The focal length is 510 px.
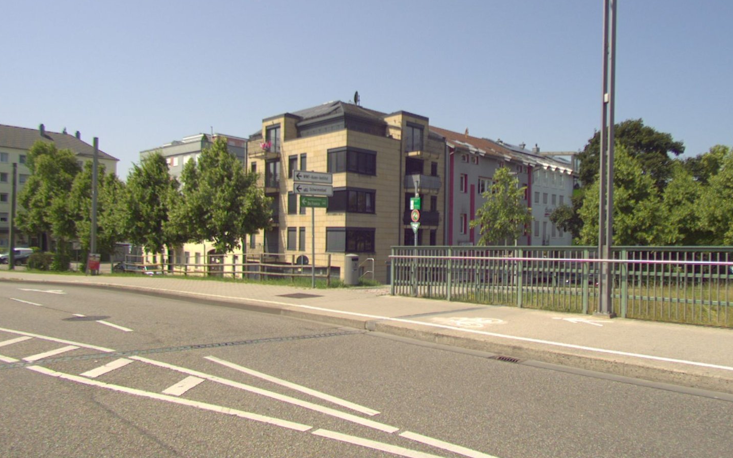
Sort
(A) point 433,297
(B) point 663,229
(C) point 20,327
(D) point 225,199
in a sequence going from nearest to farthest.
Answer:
(C) point 20,327
(A) point 433,297
(D) point 225,199
(B) point 663,229

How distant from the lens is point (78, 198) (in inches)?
1617

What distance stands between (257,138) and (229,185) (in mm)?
19705

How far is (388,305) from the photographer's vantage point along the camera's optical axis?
1184cm

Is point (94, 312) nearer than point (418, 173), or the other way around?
point (94, 312)

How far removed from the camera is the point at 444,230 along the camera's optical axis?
4152 centimetres

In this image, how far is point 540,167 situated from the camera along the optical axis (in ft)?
166

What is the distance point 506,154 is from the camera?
52.0m

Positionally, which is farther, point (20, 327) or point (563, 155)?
point (563, 155)

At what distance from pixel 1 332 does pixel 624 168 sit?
2968 centimetres

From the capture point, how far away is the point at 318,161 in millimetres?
36563

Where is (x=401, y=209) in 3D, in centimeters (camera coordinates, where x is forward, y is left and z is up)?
(3803, -267, 142)

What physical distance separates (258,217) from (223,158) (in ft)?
10.9

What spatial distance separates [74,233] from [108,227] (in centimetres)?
1362

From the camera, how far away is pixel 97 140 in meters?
29.1

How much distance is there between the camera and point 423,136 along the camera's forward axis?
3995cm

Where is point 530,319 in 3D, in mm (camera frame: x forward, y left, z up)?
(9174, -3002, -1613)

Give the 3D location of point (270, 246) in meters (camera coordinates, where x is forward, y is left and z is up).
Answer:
(41.15, 7.74, -1.37)

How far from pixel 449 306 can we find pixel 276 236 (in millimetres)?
30519

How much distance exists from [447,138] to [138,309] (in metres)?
37.6

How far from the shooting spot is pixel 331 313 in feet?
34.2

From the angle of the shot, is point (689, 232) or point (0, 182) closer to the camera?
point (689, 232)

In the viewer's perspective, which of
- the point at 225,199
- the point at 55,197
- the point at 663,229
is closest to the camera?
the point at 225,199
